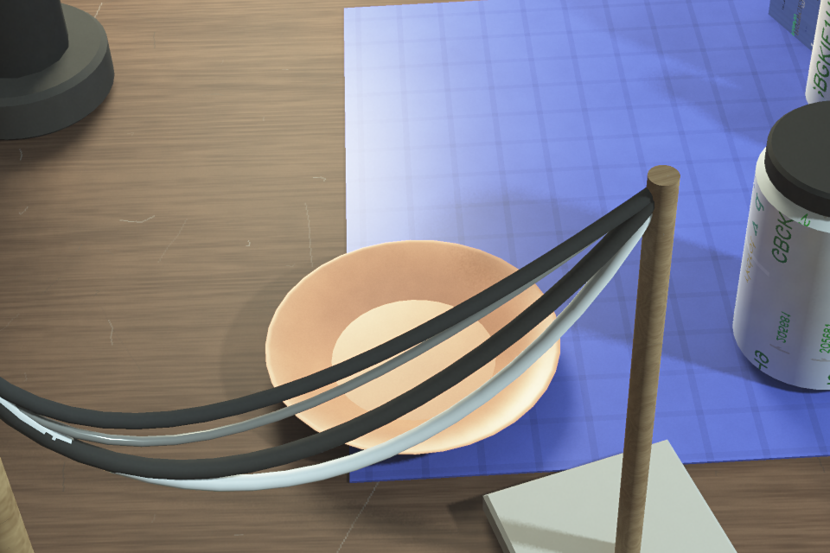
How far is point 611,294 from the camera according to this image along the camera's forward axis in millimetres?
894

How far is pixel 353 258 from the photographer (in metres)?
0.899

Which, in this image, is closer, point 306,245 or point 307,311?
point 307,311

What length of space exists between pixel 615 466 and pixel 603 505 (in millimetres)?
26

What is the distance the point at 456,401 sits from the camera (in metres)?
0.834

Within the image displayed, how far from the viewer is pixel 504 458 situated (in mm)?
809

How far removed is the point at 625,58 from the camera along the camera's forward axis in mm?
1060

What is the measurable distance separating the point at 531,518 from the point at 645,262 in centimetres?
20.6

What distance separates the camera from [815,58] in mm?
991

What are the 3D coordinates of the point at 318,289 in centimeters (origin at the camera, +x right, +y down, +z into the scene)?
(-5.6, 0.8, 88.4)

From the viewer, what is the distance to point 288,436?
0.827m

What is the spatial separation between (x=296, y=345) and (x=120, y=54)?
0.337 m

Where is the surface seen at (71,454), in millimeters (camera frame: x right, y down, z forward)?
(-126, 65, 563)

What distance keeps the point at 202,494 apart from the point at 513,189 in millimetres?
292

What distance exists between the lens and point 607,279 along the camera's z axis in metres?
0.599

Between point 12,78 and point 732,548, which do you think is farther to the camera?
point 12,78

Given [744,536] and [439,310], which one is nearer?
[744,536]
